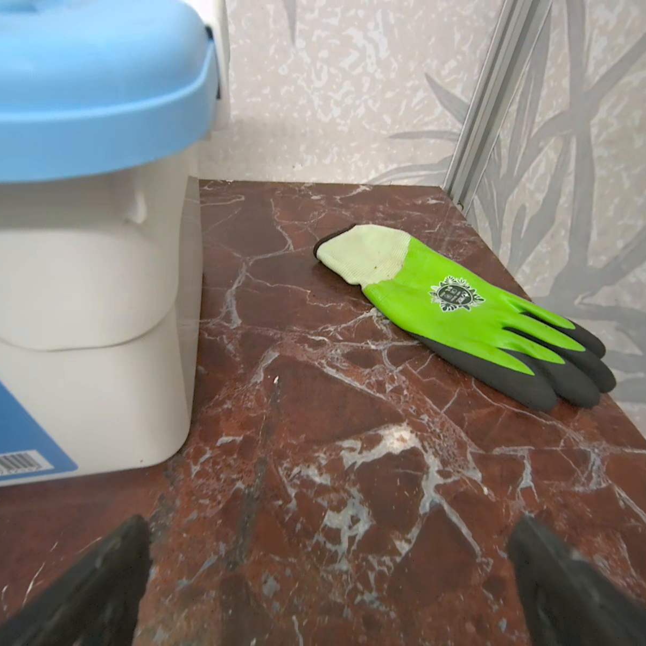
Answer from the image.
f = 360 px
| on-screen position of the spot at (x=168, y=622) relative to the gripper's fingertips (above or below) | below |
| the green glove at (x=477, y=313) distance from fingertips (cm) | 24 |
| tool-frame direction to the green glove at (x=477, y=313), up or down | down |
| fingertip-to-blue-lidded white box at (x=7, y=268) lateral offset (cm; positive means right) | -8 |
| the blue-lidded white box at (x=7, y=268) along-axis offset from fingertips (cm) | 3 |
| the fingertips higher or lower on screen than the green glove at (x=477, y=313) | lower |
